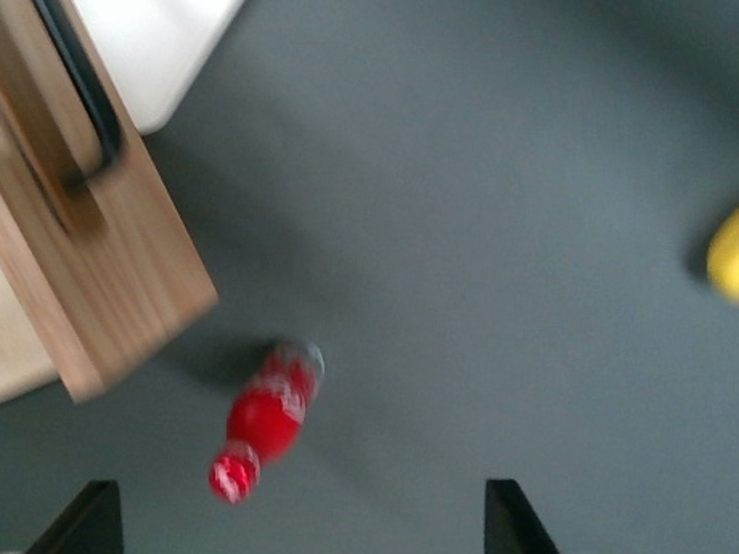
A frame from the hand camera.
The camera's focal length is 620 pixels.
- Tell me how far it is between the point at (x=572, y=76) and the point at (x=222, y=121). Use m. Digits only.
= 0.279
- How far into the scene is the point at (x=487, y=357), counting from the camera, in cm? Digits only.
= 54.0
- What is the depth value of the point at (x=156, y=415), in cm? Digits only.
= 58.2
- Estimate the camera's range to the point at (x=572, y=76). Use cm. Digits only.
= 48.0
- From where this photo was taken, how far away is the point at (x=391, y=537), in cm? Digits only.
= 59.2
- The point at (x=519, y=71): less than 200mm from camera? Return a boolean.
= false
